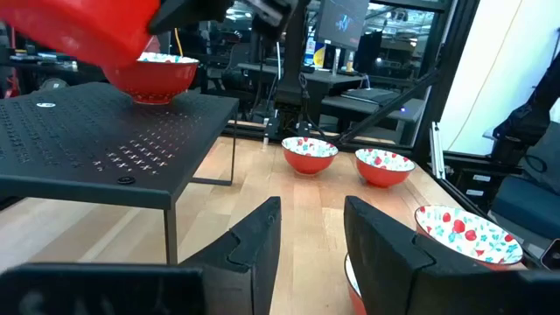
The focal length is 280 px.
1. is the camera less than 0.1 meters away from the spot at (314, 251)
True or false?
False
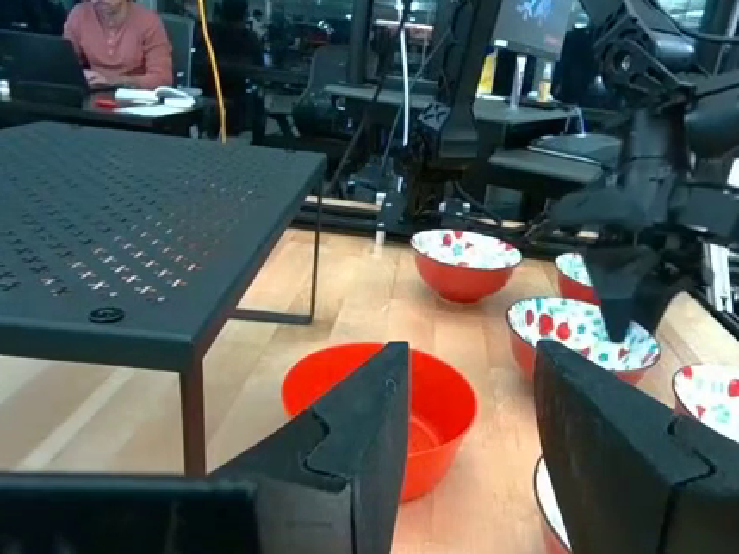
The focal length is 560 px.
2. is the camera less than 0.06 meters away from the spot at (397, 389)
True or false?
False
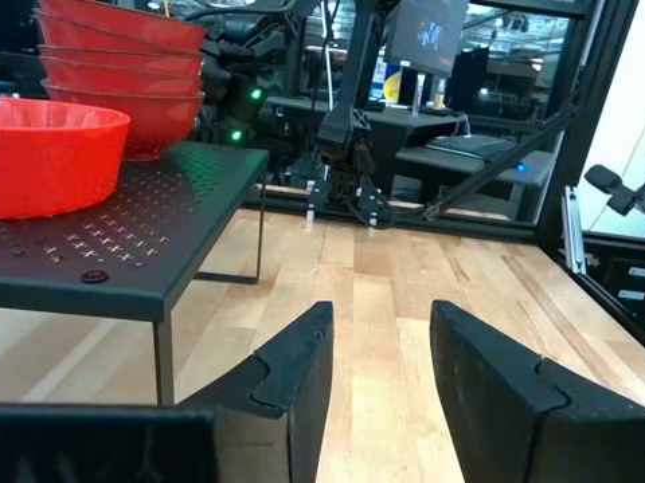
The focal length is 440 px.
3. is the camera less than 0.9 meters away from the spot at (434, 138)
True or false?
False
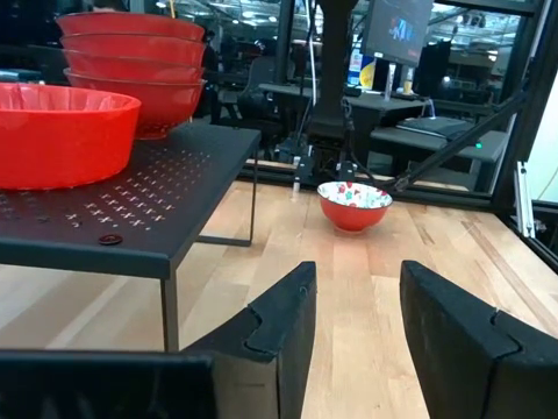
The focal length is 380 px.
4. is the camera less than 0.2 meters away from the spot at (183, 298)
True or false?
False
